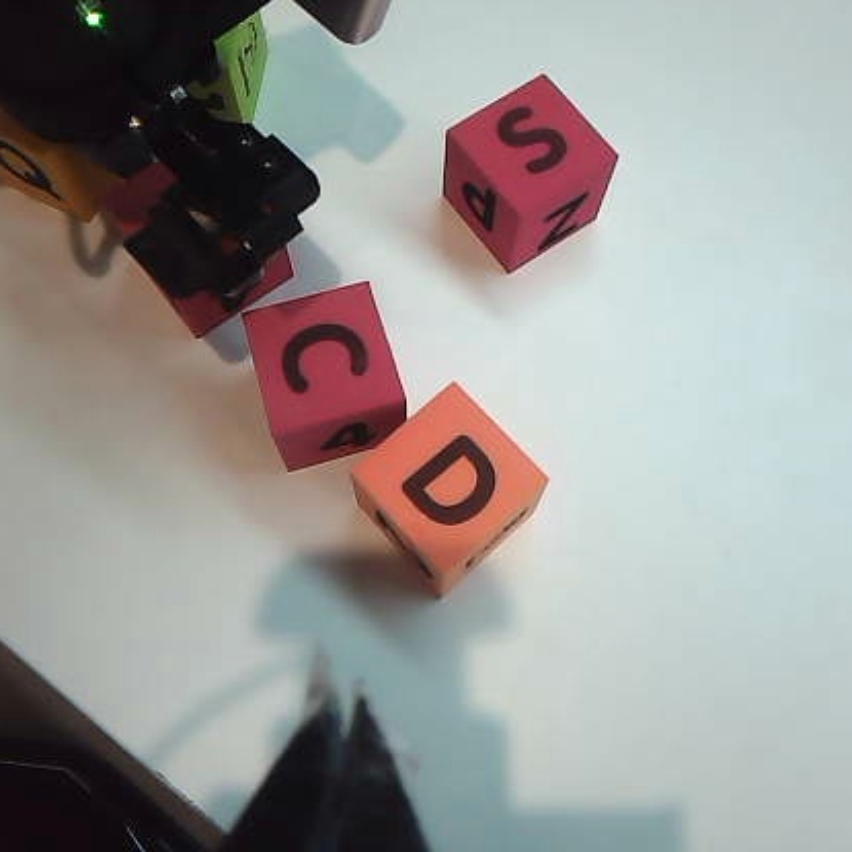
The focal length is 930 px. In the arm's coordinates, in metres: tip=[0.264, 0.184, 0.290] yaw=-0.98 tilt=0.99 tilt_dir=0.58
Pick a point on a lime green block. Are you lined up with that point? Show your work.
Lime green block: pixel (228, 97)
Spot straight below the gripper: (390, 773)
Error right in the image ≈ -0.081 m
Error up in the image ≈ 0.265 m
Image right, in the arm's axes = (cos(yaw), sin(yaw)) = (cos(-0.98), sin(-0.98)) = (0.557, -0.830)
Image up, in the arm's axes = (-sin(yaw), cos(yaw)) = (0.830, 0.557)
Move = error right * image right + error up * image up = -0.081 * (0.557, -0.830) + 0.265 * (0.830, 0.557) = (0.175, 0.215) m
New position = tip + move = (0.264, 0.184) + (0.175, 0.215) = (0.439, 0.399) m
Length of the move = sqrt(0.175^2 + 0.215^2) = 0.277 m
Lined up (within 0.02 m)? 0.277 >= 0.02, so no
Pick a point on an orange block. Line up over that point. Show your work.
Orange block: pixel (448, 483)
Spot straight below the gripper: (390, 773)
Error right in the image ≈ 0.017 m
Error up in the image ≈ 0.091 m
Image right, in the arm's axes = (cos(yaw), sin(yaw)) = (cos(-0.98), sin(-0.98)) = (0.557, -0.830)
Image up, in the arm's axes = (-sin(yaw), cos(yaw)) = (0.830, 0.557)
Move = error right * image right + error up * image up = 0.017 * (0.557, -0.830) + 0.091 * (0.830, 0.557) = (0.085, 0.037) m
New position = tip + move = (0.264, 0.184) + (0.085, 0.037) = (0.349, 0.221) m
Length of the move = sqrt(0.085^2 + 0.037^2) = 0.093 m
Lined up before the move (within 0.02 m)? 0.093 >= 0.02, so no
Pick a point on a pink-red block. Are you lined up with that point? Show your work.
Pink-red block: pixel (530, 169)
Spot straight below the gripper: (390, 773)
Error right in the image ≈ 0.048 m
Error up in the image ≈ 0.221 m
Image right, in the arm's axes = (cos(yaw), sin(yaw)) = (cos(-0.98), sin(-0.98)) = (0.557, -0.830)
Image up, in the arm's axes = (-sin(yaw), cos(yaw)) = (0.830, 0.557)
Move = error right * image right + error up * image up = 0.048 * (0.557, -0.830) + 0.221 * (0.830, 0.557) = (0.210, 0.083) m
New position = tip + move = (0.264, 0.184) + (0.210, 0.083) = (0.474, 0.267) m
Length of the move = sqrt(0.210^2 + 0.083^2) = 0.226 m
Lined up (within 0.02 m)? 0.226 >= 0.02, so no
